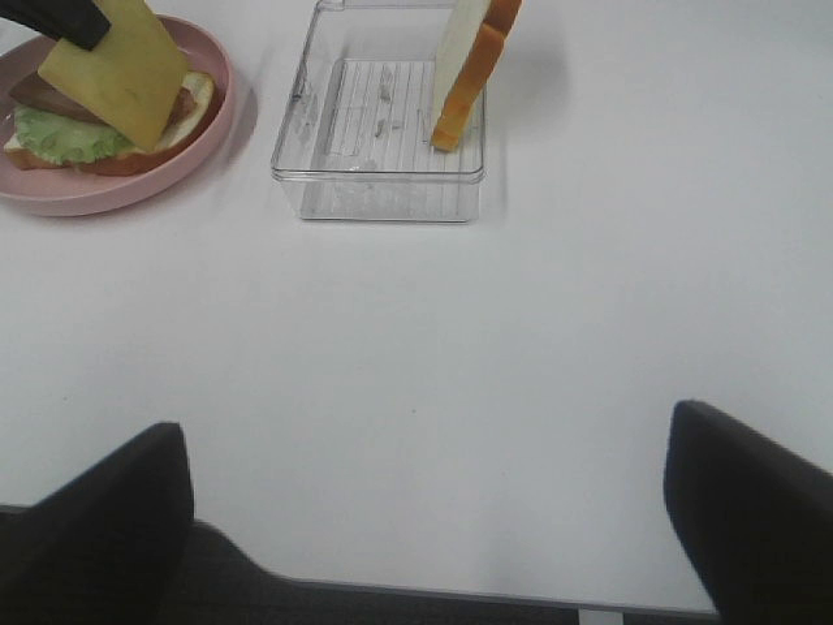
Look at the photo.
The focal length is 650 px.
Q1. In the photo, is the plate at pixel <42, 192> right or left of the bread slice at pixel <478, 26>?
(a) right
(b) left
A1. (b) left

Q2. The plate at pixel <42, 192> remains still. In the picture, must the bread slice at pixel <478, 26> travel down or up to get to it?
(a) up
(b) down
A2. (b) down

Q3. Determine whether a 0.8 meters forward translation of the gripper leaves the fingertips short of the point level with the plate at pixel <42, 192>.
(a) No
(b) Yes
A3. (a) No

